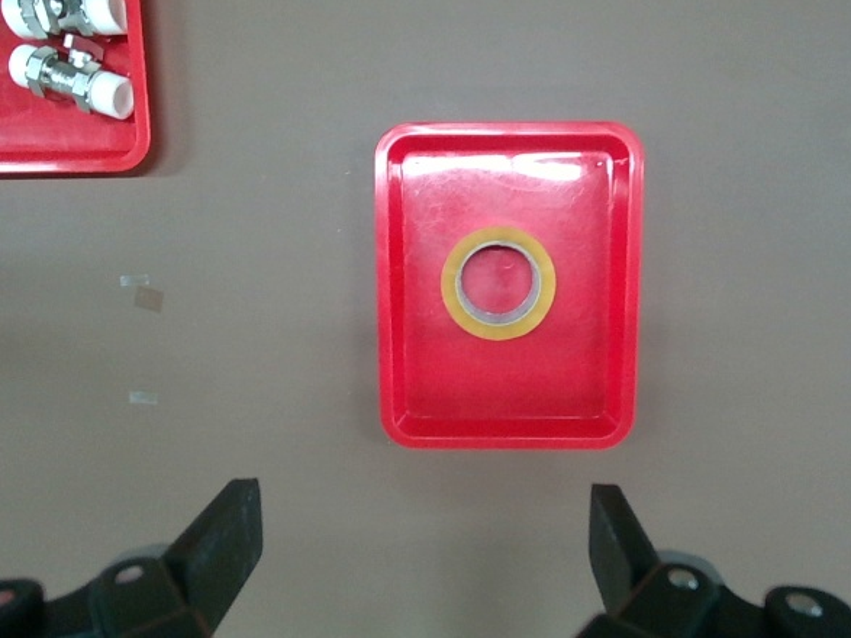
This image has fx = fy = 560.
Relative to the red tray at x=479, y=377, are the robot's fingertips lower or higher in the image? Lower
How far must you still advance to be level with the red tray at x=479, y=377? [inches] 17.3 in
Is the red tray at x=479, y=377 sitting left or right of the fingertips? Right
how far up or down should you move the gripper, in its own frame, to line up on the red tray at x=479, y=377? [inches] Down by 3.3 in
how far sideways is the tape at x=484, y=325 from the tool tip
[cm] Right by 3.2 cm
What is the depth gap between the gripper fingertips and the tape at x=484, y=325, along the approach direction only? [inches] 15.6 in
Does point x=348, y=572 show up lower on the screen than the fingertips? Yes
